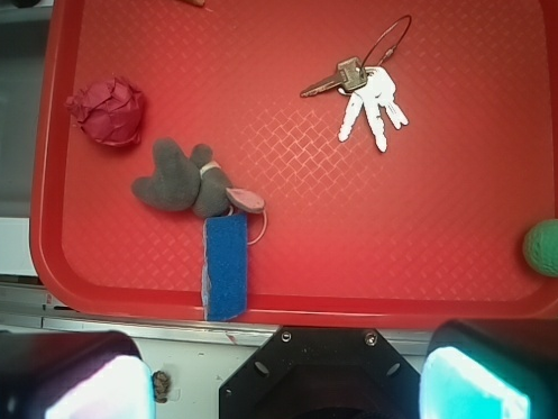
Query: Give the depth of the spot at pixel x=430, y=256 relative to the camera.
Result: The distance between the lens and the spot at pixel x=430, y=256 is 25.5 centimetres.
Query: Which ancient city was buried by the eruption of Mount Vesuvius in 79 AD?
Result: Pompeii (along with Herculaneum).
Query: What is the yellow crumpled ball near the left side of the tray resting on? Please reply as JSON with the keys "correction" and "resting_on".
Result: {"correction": "The crumpled ball is reddish-pink, not yellow.", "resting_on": "the red tray"}
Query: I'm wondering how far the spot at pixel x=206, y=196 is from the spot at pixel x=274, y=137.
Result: The 3D distance between the spot at pixel x=274, y=137 and the spot at pixel x=206, y=196 comes to 6.8 centimetres.
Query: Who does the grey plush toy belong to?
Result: The photo can't tell.
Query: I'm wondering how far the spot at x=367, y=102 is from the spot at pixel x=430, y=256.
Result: A straight line from the spot at pixel x=430, y=256 to the spot at x=367, y=102 would be 11.6 centimetres long.
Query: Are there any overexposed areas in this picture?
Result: Yes, the bright patches in the two bottom corners are blown out to white and pale cyan.
